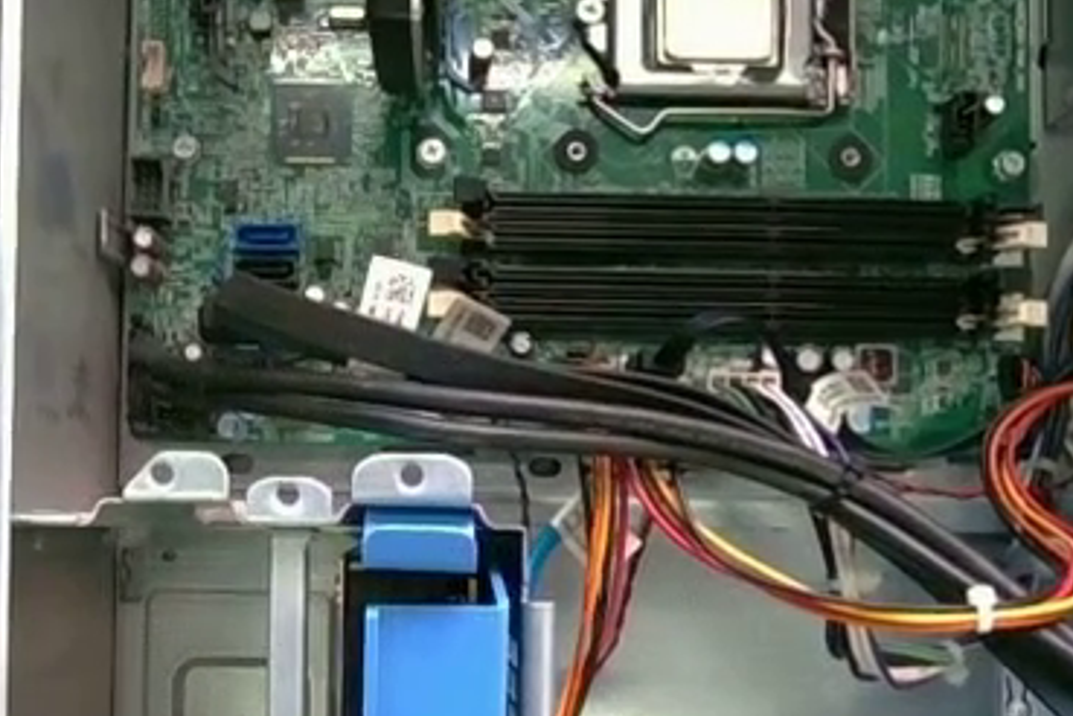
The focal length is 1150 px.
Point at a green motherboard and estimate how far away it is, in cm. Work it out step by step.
Position in the image: (268, 123)
Opposite edges: (135, 65), (1030, 65)
Size in the image = 1030 − 135 = 895 px
Physical size ≈ 24.4 cm
Distance from the camera = focal length × physical size ÷ size in the image = 1150 × 24.4 ÷ 895 = 31.4 cm
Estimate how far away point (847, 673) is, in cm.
32.5
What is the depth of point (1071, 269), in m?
0.305
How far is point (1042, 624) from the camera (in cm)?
22.6
